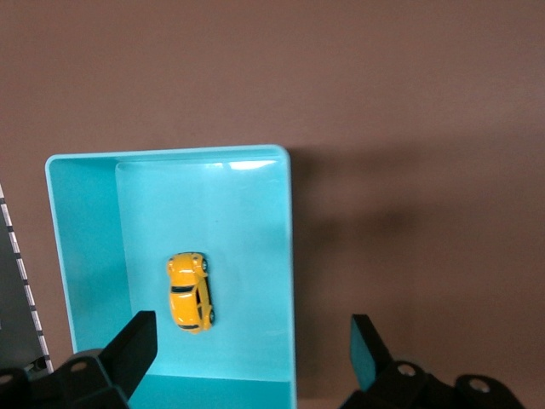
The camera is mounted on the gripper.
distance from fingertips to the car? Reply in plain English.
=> 26.0 centimeters in a straight line.
